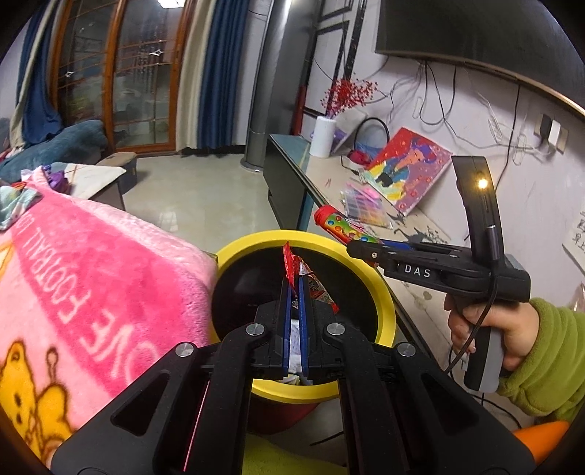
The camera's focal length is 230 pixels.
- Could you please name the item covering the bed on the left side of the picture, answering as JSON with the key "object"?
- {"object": "pink blanket"}
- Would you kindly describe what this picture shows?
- A black gripper reaches over a round open container in a room with a bed, a long counter and tall windows, while a person's hand holds another black device on the right.
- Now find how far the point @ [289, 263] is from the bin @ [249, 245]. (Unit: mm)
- about 219 mm
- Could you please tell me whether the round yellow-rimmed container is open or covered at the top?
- Open at the top
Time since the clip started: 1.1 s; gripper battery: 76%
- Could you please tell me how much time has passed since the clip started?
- 1.1 s have passed since the clip started.
